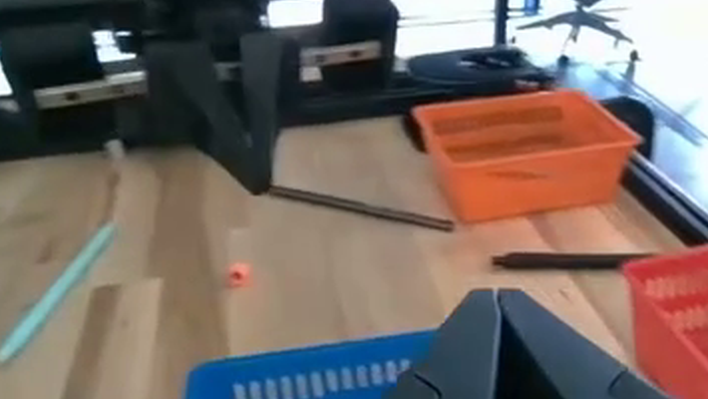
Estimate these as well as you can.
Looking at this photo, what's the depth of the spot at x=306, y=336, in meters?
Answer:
0.387 meters
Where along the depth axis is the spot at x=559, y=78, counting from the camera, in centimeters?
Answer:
58.3 centimeters
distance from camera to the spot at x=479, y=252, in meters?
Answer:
0.442 meters
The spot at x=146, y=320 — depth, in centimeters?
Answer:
41.2 centimeters
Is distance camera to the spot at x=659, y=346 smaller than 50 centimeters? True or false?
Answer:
true
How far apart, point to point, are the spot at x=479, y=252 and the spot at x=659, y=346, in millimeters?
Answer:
150 millimeters
